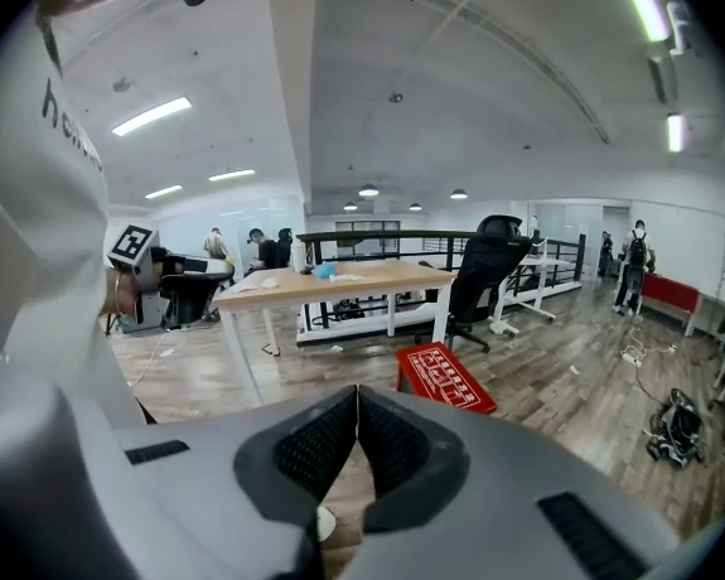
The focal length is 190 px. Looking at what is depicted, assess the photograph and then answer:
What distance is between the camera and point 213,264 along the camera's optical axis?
0.801 feet

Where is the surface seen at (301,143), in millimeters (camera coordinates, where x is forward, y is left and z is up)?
(1955, 729, 1799)

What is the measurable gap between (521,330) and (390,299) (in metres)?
1.550

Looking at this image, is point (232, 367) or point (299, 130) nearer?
point (232, 367)

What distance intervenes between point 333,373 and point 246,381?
0.663 metres

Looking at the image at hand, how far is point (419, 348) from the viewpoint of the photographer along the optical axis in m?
0.729

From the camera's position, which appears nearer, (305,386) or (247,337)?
(305,386)

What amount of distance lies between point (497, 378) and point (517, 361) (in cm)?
35.6

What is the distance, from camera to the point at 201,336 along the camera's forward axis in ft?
6.219

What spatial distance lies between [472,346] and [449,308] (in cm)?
60.7

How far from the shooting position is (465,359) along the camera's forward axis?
1.411 meters

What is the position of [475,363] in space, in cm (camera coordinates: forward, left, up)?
(135.0, -91.5, -58.8)

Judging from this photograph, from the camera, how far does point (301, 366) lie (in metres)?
1.447

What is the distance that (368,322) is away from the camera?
6.584 ft

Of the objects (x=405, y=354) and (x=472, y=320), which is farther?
(x=472, y=320)

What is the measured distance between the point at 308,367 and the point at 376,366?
1.789 ft

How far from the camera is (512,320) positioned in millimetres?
1994

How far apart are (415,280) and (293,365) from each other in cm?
119.1

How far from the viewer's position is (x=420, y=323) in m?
2.001

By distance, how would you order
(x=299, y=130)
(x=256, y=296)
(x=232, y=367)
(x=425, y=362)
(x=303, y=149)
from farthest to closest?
(x=303, y=149), (x=299, y=130), (x=232, y=367), (x=256, y=296), (x=425, y=362)

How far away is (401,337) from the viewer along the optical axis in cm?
184.0

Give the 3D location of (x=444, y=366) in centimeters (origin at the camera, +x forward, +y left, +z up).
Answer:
(60.8, -28.5, -26.3)

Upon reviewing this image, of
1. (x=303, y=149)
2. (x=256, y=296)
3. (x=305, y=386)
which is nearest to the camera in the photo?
(x=256, y=296)
